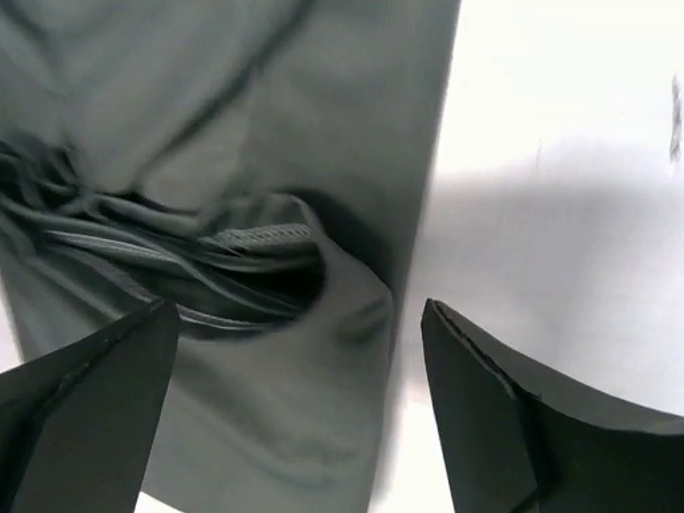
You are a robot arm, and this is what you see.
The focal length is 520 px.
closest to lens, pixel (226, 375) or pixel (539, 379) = pixel (539, 379)
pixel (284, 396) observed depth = 22.4 cm
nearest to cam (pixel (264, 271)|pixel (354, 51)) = pixel (354, 51)
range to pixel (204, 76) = 19.5 cm
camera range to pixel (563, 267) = 18.3 cm
